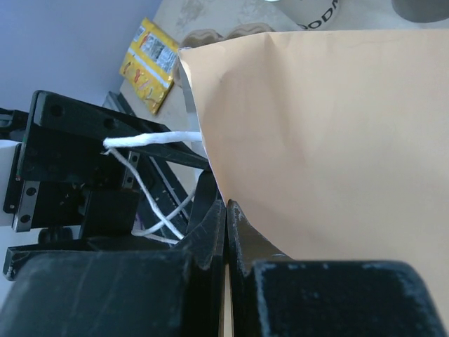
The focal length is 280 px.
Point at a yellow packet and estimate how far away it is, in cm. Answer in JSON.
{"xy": [150, 57], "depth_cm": 67.9}
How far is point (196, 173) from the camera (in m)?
0.545
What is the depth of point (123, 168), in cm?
24.2
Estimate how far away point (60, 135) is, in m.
0.195
